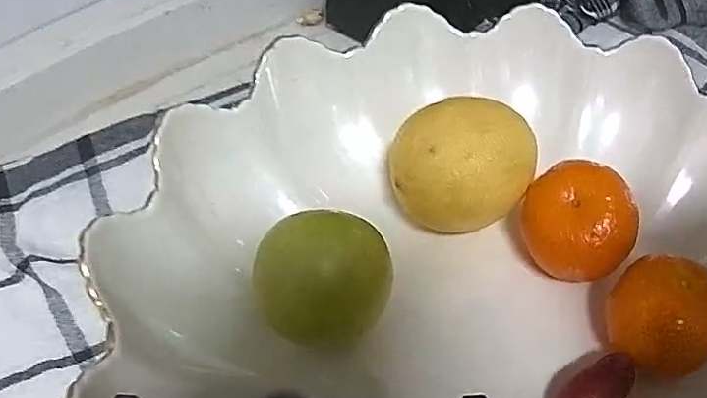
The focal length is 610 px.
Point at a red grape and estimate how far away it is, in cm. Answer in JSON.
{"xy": [589, 390], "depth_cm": 18.0}
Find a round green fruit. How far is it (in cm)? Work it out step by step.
Location: (324, 278)
Opposite edges: (252, 267), (390, 289)
Size in the image = √((390 − 252)² + (289 − 267)²) = 140 px
Real size ≈ 4.8 cm
Distance from the camera = focal length × real size ÷ size in the image = 610 × 4.8 ÷ 140 = 20.9 cm
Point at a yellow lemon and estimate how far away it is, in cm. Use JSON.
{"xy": [461, 165], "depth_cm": 21.8}
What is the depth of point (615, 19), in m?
0.37
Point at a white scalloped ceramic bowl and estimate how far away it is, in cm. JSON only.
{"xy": [502, 78], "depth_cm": 26.4}
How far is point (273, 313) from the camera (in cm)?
20.3
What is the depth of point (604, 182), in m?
0.21
